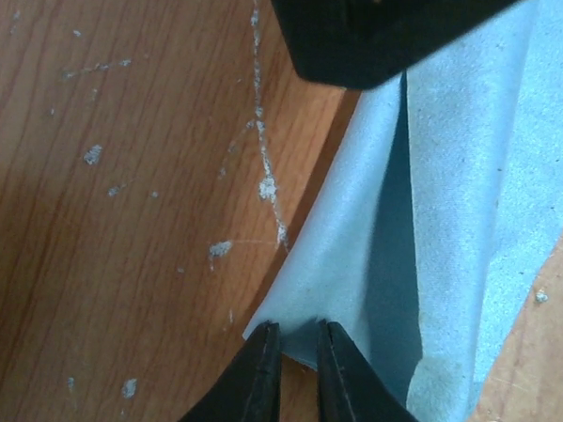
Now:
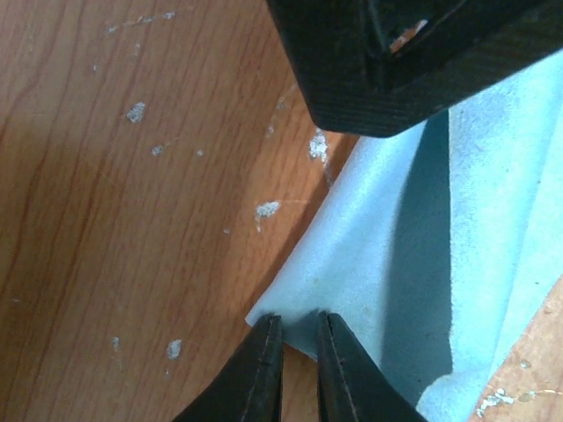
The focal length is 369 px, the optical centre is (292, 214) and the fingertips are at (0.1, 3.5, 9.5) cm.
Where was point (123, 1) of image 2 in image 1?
[81, 48]
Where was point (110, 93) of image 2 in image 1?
[67, 136]
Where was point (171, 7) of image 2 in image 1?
[127, 55]
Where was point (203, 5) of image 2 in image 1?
[158, 53]
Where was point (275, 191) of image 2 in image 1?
[227, 231]
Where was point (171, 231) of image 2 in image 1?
[127, 270]
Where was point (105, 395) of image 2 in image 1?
out of view
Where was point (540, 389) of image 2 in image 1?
[483, 420]
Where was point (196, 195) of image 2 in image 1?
[152, 235]
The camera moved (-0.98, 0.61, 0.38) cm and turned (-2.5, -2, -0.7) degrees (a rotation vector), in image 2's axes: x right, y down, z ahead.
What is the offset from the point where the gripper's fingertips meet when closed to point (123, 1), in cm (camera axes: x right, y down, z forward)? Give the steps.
Same point in image 1: (81, 48)
Lens distortion: small
With the camera's turn undone = (81, 48) rotated by (2.5, 2, 0.7) degrees = (96, 29)
Shift in y = 29 − 1 = 28 px
Pixels from centre = 29 − 214 = -185 px
Depth = (focal length × move down − pixels from centre × move ahead) / shift = (369 × 0.61 − (-185) × 0.38) / 28 = (225.09 − (-70.3)) / 28 = 295.39 / 28 = 10.5 cm
Right of the camera ≈ -4.9 cm
Down from the camera ≈ -6.2 cm
Offset = (right, down, depth) − fingertips = (-4.9, -6.2, 10.5) − (0.1, 3.5, 9.5) = (-5.0, -9.7, 1.0) cm
Between the fingers? no
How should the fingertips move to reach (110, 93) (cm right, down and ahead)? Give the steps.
Same point in image 1: (67, 136)
Lens distortion: small
With the camera's turn undone = (67, 136) rotated by (2.5, 2, 0.7) degrees = (83, 118)
Shift in x = 83 − 110 = -27 px
Pixels from centre = 83 − 292 = -209 px
Depth = (focal length × move right − pixels from centre × move ahead) / shift = (369 × (-0.98) − (-209) × 0.38) / (-27) = (-361.62 − (-79.42)) / (-27) = -282.2 / (-27) = 10.5 cm
Right of the camera = (x − centre x) × depth / focal length = (110 − 292) × 10.5 / 369 = -5.2 cm
Down from the camera = (y − centre y) × depth / focal length = (93 − 214) × 10.5 / 369 = -3.4 cm
Offset = (right, down, depth) − fingertips = (-5.2, -3.4, 10.5) − (0.1, 3.5, 9.5) = (-5.3, -6.9, 1.0) cm
Between the fingers? no
